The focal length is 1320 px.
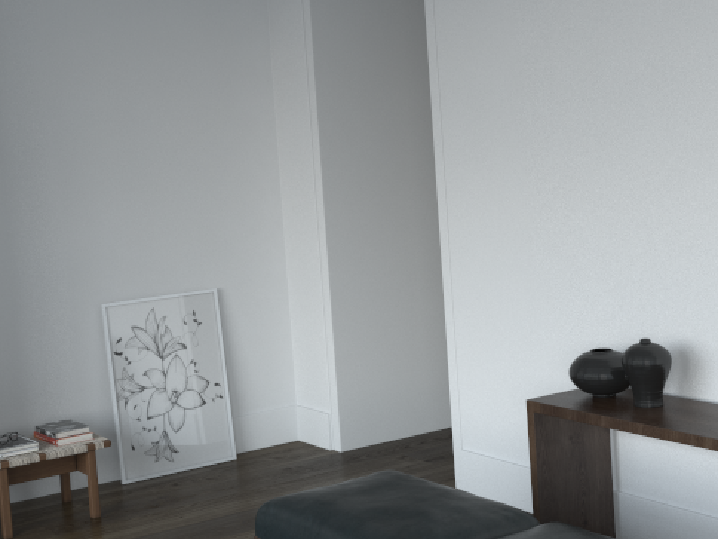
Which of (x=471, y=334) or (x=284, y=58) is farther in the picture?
(x=284, y=58)

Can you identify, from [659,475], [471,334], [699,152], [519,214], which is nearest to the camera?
[699,152]

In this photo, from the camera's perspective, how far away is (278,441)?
7048 millimetres

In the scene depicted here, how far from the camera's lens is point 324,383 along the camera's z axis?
6.86 meters

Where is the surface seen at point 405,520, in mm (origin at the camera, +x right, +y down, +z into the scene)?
(140, 758, 4025)

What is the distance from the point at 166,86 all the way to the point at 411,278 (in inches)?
64.4

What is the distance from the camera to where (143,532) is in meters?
5.65

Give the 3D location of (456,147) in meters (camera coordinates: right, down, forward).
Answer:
(0.42, -0.53, 5.72)

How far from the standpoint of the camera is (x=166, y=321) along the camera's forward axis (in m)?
6.61

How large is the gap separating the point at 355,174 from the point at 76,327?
1610 mm

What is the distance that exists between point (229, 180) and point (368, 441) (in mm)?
1543

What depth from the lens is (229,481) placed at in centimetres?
638

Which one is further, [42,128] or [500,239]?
[42,128]

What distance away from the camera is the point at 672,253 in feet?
15.7

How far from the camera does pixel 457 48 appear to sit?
5632mm

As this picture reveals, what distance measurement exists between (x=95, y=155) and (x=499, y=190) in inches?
81.8

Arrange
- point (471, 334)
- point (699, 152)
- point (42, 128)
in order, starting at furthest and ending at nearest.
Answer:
point (42, 128) > point (471, 334) > point (699, 152)

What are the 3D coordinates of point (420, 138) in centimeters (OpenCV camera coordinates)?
(33, -70, 699)

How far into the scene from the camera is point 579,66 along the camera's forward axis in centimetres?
504

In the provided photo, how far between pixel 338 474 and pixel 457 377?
87 cm

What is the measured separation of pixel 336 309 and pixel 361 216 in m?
0.50

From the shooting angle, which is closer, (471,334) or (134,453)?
(471,334)

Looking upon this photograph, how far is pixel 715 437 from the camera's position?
4182 mm
